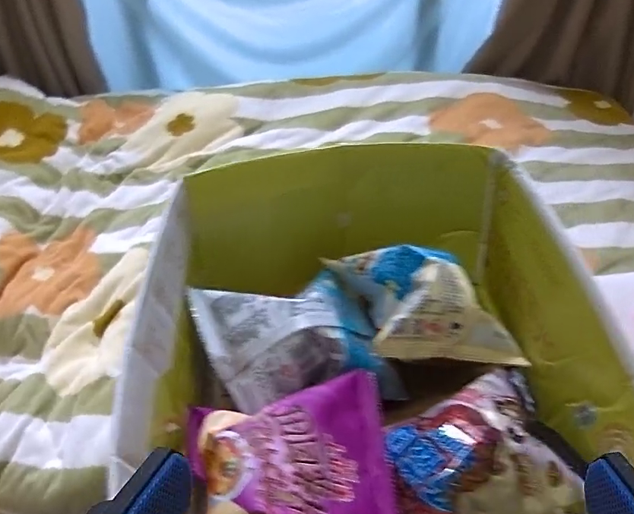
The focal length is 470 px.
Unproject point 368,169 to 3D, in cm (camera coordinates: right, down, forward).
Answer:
(3.8, -6.8, 36.0)

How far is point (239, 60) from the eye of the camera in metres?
1.41

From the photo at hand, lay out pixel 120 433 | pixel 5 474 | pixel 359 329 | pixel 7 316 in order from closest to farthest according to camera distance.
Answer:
pixel 120 433
pixel 359 329
pixel 5 474
pixel 7 316

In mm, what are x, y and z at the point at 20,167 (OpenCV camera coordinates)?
(-647, -214, 862)

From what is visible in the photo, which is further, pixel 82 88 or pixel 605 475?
pixel 82 88

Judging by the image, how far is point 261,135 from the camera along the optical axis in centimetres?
100.3

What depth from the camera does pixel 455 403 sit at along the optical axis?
0.24 metres

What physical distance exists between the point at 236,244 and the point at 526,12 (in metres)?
1.23

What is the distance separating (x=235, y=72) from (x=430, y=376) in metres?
1.37

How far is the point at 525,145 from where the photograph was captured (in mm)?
949

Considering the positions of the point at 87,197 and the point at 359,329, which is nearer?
the point at 359,329

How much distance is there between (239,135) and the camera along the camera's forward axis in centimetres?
100.7

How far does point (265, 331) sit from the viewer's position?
0.28m

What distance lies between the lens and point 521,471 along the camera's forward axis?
209 mm

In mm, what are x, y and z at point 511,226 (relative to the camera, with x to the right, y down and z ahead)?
(146, -26, 334)

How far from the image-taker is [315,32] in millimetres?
1365

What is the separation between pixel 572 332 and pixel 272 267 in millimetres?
233

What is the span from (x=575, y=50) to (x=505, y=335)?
1.36m

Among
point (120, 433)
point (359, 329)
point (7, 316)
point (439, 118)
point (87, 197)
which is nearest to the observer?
point (120, 433)

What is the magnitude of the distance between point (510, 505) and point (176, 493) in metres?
0.20

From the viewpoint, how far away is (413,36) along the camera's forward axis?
139.1 centimetres

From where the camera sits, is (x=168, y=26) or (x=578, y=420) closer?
(x=578, y=420)

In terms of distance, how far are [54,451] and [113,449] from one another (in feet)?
1.39
